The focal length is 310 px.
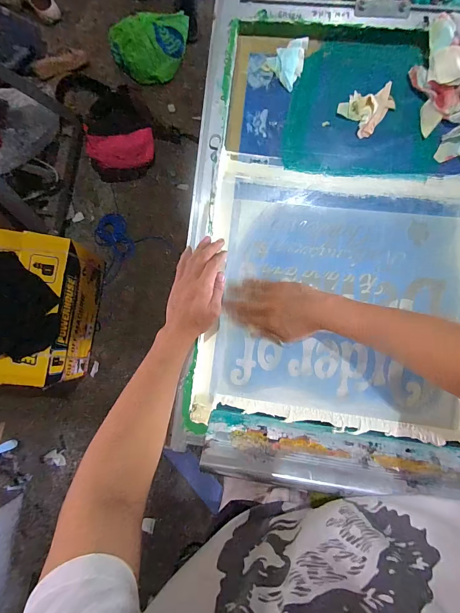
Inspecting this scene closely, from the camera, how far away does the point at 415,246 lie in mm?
492

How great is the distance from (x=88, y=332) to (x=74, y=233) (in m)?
0.543

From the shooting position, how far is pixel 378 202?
499 mm

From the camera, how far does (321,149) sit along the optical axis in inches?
20.20

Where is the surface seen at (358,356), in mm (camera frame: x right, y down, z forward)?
(216, 85, 500)

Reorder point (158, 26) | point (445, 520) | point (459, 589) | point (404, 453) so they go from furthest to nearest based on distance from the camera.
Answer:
point (158, 26) → point (404, 453) → point (445, 520) → point (459, 589)

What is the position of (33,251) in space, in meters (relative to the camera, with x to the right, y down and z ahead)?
(-0.708, -0.197, 1.150)

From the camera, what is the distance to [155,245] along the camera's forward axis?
1.639 metres

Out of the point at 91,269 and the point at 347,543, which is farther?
the point at 91,269

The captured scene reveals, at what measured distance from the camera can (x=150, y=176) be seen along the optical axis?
5.257 feet

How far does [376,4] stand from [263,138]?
25.9 centimetres

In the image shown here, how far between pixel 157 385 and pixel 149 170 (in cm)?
145.4

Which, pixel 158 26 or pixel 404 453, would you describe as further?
pixel 158 26

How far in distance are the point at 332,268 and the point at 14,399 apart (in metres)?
1.620

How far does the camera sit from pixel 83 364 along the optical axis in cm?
144.5

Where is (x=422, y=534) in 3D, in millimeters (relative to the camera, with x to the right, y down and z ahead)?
(177, 209, 266)

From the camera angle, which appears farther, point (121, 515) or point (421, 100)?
point (421, 100)

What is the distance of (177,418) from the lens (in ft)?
1.686

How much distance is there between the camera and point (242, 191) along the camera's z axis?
53.1cm

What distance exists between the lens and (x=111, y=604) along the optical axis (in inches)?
9.45

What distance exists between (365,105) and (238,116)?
209 millimetres

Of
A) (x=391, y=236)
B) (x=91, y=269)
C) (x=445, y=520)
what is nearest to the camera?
(x=445, y=520)

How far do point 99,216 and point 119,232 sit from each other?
0.135m
